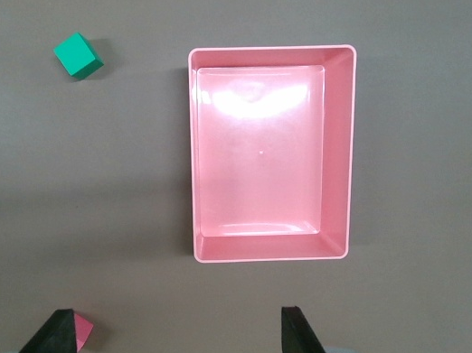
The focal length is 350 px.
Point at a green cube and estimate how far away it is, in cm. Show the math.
Pixel: (76, 53)
Edge pixels: (64, 67), (92, 47)
Apparent size = √((92 - 64)² + (67 - 47)²) = 34 px
True size ≈ 5.4 cm
Distance = focal length · true size / apparent size = 350 · 5.4 / 34 = 55.6 cm
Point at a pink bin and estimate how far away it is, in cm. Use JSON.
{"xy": [273, 107], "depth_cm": 60.5}
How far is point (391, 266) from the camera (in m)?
0.66
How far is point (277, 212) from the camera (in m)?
0.64
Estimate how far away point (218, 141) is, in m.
0.61
